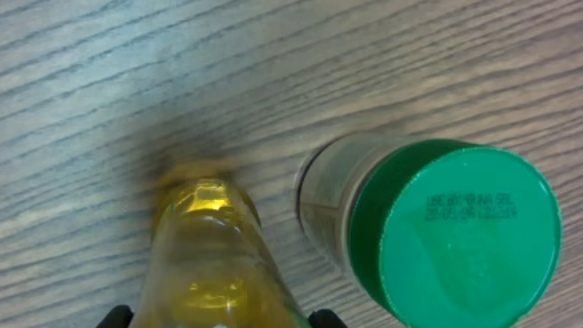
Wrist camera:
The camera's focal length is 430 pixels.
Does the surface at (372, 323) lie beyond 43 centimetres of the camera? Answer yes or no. No
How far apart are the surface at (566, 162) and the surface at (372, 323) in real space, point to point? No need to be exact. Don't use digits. Fourteen centimetres
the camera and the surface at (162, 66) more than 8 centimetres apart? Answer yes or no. Yes
